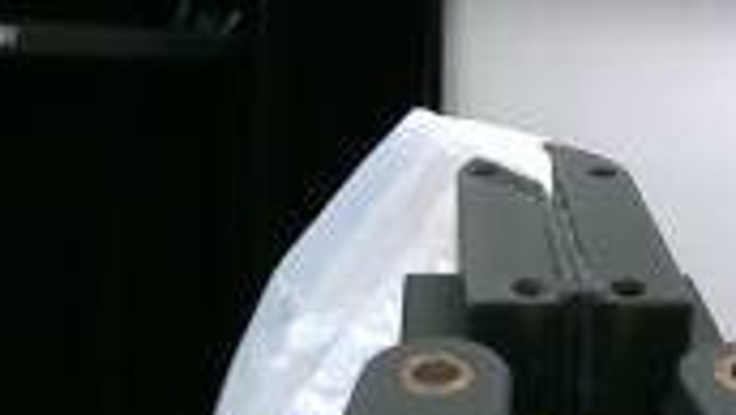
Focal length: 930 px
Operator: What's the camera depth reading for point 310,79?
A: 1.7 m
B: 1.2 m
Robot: A
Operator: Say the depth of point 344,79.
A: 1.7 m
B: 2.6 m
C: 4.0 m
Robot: A
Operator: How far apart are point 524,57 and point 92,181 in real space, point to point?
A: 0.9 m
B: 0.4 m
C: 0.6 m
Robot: A
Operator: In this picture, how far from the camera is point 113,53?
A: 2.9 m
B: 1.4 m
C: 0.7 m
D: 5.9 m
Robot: B
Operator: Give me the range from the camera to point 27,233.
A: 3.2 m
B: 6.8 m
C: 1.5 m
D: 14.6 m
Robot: C
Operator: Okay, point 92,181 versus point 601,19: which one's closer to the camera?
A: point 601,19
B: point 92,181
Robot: B
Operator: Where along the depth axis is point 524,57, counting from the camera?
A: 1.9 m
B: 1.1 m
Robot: A
